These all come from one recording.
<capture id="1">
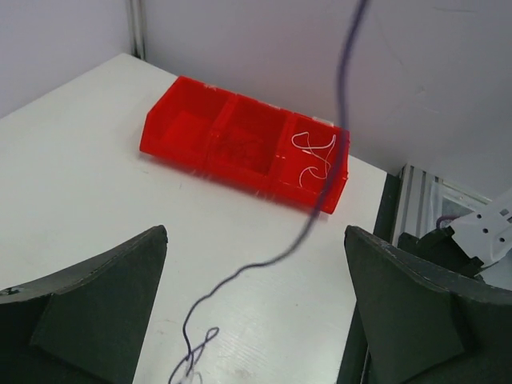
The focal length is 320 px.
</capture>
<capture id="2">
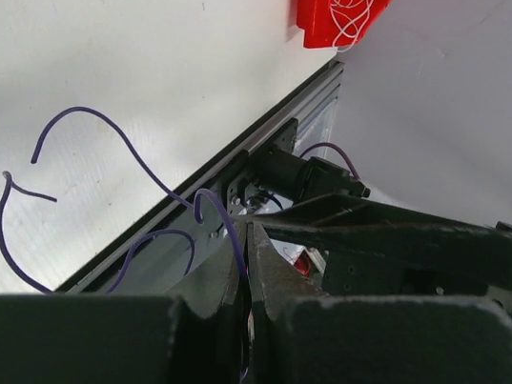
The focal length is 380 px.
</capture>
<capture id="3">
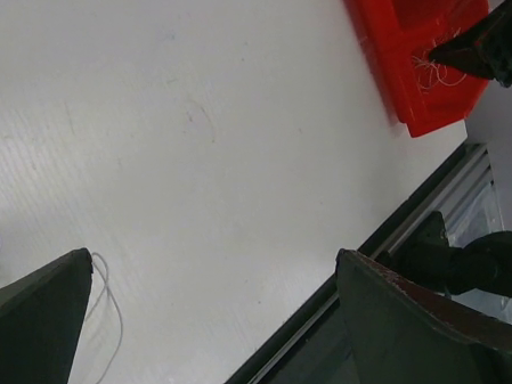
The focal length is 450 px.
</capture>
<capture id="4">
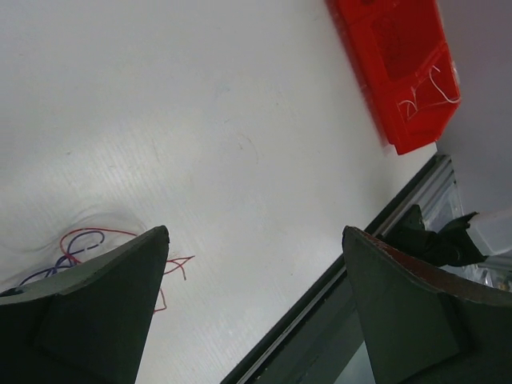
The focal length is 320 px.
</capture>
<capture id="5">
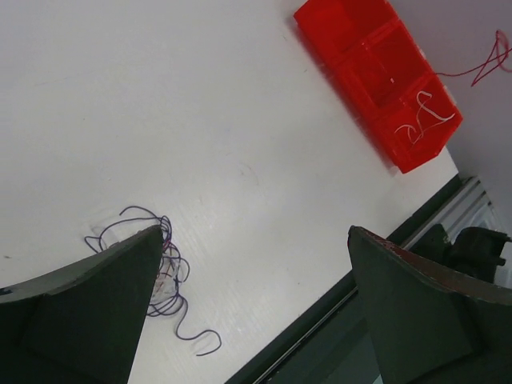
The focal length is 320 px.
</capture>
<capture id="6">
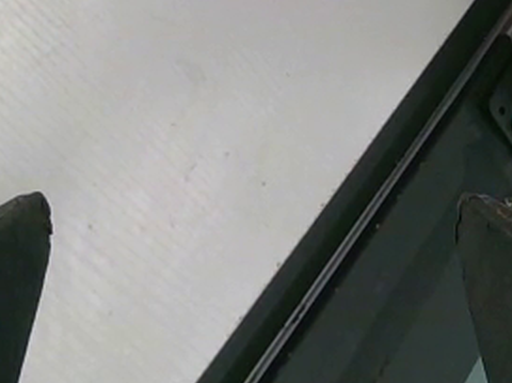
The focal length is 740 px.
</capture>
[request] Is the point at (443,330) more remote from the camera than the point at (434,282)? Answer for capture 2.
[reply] No
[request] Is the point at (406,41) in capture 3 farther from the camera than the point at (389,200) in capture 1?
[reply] No
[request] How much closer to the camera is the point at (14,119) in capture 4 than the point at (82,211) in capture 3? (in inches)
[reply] 2.7 inches
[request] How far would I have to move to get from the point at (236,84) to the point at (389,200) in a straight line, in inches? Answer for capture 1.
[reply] About 17.7 inches
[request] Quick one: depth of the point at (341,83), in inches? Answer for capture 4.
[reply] About 19.6 inches
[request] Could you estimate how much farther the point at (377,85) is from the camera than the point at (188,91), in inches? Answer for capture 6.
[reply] About 2.9 inches
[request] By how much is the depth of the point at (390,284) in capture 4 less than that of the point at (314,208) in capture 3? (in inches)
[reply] 15.8 inches
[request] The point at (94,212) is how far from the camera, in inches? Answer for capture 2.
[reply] About 11.7 inches
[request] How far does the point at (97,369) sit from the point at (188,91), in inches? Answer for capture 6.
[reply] About 5.7 inches
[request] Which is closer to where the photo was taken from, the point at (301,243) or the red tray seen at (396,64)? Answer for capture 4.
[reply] The point at (301,243)
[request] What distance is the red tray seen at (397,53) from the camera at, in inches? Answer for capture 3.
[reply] About 21.4 inches
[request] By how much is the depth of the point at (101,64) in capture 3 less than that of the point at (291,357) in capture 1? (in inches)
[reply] 3.5 inches
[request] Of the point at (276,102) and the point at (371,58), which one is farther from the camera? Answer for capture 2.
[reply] The point at (371,58)
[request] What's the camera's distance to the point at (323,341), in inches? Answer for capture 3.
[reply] About 19.9 inches
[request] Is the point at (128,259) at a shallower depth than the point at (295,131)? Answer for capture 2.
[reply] Yes
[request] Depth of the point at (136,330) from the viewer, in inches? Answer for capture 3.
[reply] About 13.6 inches
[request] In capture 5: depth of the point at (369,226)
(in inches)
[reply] About 22.6 inches
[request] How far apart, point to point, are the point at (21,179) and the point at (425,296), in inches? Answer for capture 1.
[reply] About 23.5 inches
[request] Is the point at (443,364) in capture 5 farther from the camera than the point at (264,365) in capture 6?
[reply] No
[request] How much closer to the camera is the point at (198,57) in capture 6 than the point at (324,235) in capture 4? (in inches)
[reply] 3.8 inches
